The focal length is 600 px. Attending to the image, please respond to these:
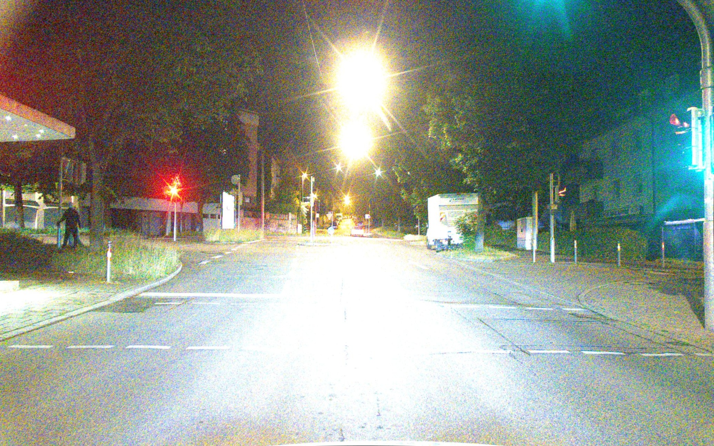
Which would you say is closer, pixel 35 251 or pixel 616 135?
pixel 35 251

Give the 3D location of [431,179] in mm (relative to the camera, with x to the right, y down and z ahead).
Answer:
(5132, -2821, 44700)

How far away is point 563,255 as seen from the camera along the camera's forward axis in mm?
27598

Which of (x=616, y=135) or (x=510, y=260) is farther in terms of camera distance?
(x=616, y=135)

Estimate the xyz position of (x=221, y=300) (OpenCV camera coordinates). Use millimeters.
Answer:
(-2771, 1515, 11721)

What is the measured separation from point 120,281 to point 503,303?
8.65 meters

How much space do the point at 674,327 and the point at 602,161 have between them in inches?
1496

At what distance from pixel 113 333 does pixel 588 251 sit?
24.1 metres

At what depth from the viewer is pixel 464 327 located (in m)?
9.04

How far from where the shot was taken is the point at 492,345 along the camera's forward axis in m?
7.75

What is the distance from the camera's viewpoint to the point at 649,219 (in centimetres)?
3682

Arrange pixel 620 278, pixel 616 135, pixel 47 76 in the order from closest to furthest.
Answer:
pixel 47 76
pixel 620 278
pixel 616 135

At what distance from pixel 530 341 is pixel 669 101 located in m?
31.4

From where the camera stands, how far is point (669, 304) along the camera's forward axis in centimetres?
1144

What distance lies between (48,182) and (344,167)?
3685 cm

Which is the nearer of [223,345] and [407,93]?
[223,345]

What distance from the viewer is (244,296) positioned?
41.1ft

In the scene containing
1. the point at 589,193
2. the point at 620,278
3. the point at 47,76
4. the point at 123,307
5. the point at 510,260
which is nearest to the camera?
the point at 123,307

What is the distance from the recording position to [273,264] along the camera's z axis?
21.5 meters

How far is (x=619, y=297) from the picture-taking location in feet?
41.1

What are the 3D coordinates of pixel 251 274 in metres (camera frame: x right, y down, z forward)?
(-3.22, 1.53, 17.43)

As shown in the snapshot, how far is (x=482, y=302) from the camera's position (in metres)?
12.0

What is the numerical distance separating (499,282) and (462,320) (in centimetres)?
694
